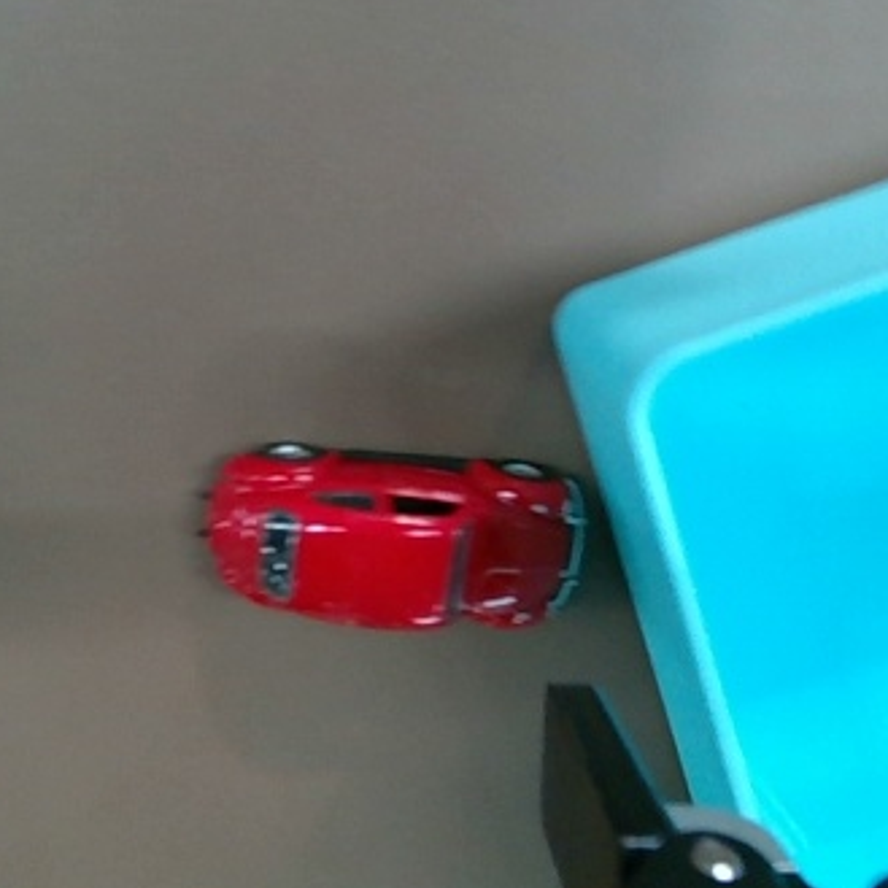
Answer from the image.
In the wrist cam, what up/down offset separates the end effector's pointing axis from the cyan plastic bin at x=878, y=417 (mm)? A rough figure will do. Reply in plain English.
Nudge it 14 millimetres up.
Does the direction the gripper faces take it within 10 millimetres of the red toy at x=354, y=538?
No.
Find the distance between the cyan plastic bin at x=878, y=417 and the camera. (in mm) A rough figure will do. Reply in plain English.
About 318 millimetres from the camera.
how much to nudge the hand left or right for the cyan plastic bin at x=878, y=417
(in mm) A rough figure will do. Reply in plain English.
Best guess: 184 millimetres right.
